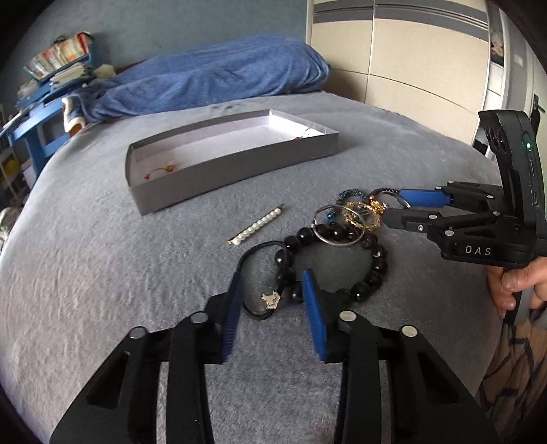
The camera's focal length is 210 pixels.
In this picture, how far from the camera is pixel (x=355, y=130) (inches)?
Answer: 17.2 inches.
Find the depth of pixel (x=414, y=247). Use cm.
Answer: 16.2 centimeters.
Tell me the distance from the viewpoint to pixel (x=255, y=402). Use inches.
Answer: 3.1 inches.
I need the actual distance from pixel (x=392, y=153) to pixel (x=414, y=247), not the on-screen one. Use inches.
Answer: 10.2 inches.
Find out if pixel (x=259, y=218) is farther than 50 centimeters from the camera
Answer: No.
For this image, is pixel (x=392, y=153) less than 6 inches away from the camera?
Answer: No.
